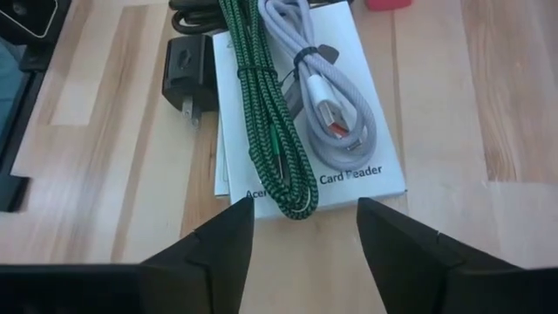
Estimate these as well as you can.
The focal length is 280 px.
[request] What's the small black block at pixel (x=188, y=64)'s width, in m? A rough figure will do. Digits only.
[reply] 0.03
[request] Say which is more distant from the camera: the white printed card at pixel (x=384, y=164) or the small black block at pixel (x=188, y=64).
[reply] small black block
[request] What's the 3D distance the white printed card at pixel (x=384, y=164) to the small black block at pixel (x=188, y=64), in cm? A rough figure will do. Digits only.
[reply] 13
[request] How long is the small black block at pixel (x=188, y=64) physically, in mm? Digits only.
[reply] 52
